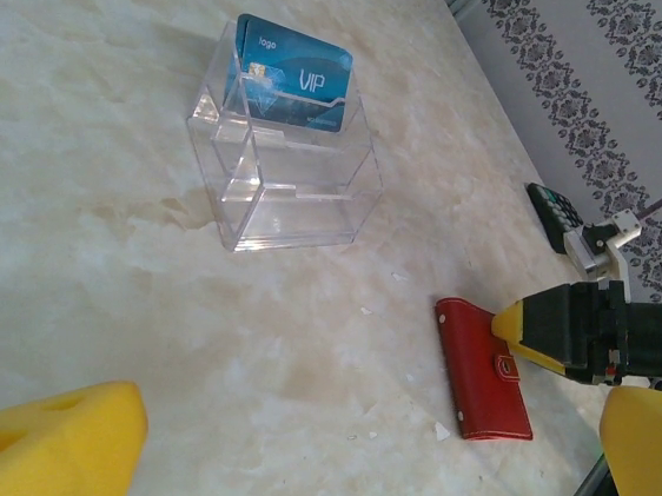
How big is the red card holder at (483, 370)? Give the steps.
Physical size ~ 10.2 cm
Edges: (467, 302), (498, 439)
Size in the image = sqrt((498 - 467)**2 + (439 - 302)**2) = 140 px
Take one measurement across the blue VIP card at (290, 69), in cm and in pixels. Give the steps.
Physical size ~ 5.6 cm
Edges: (281, 121), (297, 32)
Size in the image = sqrt((297 - 281)**2 + (121 - 32)**2) = 90 px
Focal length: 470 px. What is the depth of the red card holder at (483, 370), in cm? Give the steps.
Depth = focal length * physical size / size in the image = 470 * 10.2 / 140 = 34.2 cm
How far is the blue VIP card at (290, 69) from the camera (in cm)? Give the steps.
Depth = focal length * physical size / size in the image = 470 * 5.6 / 90 = 29.2 cm
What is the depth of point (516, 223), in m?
0.571
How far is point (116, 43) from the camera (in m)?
0.280
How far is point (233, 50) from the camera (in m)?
0.260
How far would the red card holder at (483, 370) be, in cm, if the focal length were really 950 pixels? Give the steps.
Depth = focal length * physical size / size in the image = 950 * 10.2 / 140 = 69.2 cm
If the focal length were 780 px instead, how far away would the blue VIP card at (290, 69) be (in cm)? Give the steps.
Depth = focal length * physical size / size in the image = 780 * 5.6 / 90 = 48.5 cm
